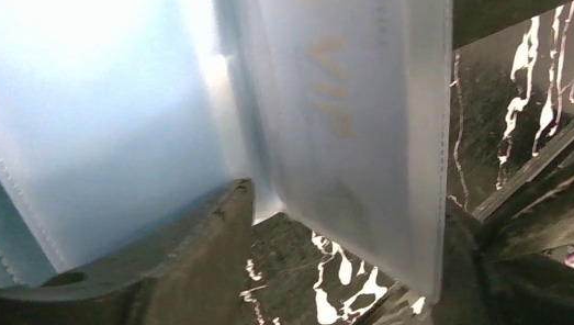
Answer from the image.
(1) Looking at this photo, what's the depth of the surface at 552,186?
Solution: Depth: 2.7 inches.
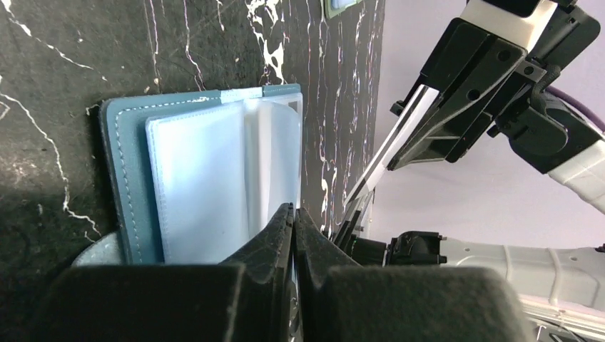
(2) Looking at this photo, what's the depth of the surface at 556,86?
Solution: Depth: 21.9 inches.
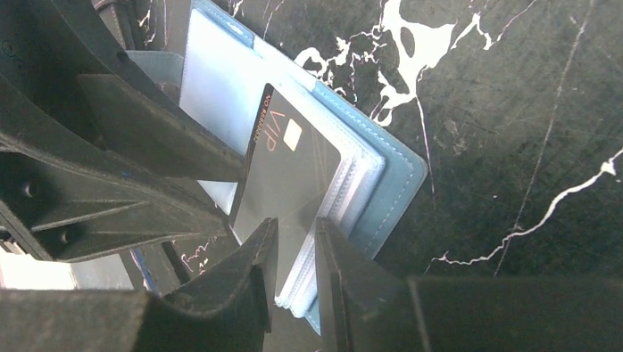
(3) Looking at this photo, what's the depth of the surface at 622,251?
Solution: Depth: 3.7 inches.
